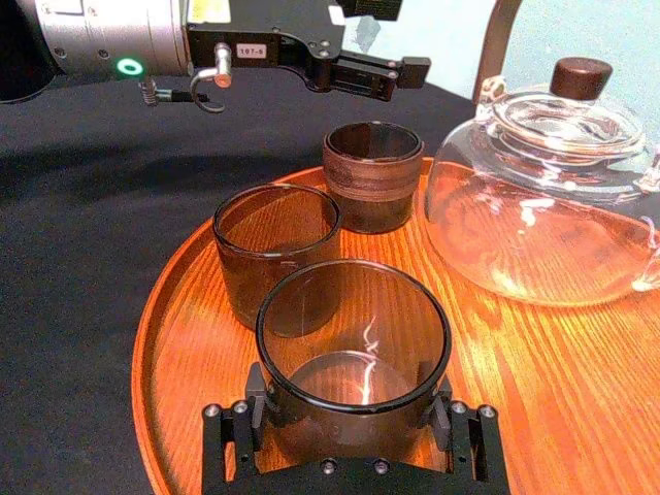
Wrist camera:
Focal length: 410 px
Q1. Which is more close to camera, the banded cup or the teapot?
A1. The teapot.

Q2. Not the length, the width: how wide is the banded cup? (in centimeters)
A2. 6.7 centimetres.

Q3. Tell me how far it is between the teapot at (547, 197) and the tray at (578, 383). (in centimeters)
A3. 9.4 centimetres.

